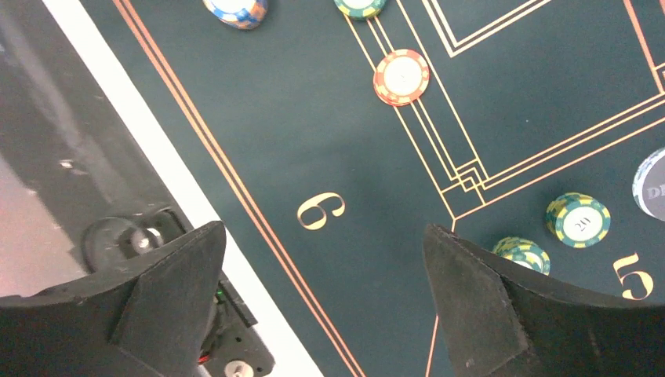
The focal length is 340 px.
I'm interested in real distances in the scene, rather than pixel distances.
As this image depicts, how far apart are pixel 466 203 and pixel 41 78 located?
0.395 meters

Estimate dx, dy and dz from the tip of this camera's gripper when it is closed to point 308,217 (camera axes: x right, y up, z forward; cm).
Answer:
(-1.6, -0.9, 16.0)

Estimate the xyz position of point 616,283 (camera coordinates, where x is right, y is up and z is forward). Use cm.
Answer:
(25.1, -8.4, 29.4)

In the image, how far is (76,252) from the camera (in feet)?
1.129

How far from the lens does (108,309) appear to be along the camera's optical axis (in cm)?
7.0

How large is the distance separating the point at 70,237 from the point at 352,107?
31.0 cm

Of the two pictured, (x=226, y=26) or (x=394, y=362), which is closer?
(x=226, y=26)

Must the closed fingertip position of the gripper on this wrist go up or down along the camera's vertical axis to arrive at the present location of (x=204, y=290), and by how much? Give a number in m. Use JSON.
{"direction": "down", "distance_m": 0.019}

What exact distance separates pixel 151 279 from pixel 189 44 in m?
0.254

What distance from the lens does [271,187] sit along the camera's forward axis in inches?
12.06

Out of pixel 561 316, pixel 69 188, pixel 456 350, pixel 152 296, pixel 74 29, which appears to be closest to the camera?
pixel 561 316

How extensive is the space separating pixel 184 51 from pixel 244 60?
52 mm

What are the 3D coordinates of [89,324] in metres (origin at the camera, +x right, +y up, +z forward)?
(-0.046, -0.026, 0.064)

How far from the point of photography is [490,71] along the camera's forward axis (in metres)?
0.265

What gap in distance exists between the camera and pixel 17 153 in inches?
12.79

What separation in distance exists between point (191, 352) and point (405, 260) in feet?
0.750

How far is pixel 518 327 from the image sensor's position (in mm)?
74

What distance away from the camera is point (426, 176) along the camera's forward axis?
289 millimetres

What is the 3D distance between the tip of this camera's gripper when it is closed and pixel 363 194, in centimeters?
15.4

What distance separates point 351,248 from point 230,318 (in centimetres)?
14.2

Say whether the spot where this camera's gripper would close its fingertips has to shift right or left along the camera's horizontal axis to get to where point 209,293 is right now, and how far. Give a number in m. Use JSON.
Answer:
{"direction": "left", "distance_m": 0.043}

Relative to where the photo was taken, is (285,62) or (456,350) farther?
(285,62)

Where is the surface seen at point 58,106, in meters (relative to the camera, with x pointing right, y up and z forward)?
(-0.250, 0.075, 0.309)

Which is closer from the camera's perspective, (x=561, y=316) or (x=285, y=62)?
(x=561, y=316)

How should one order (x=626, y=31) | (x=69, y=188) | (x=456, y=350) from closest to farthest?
(x=456, y=350), (x=626, y=31), (x=69, y=188)

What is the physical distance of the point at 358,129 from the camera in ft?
0.939

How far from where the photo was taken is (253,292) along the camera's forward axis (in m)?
0.334
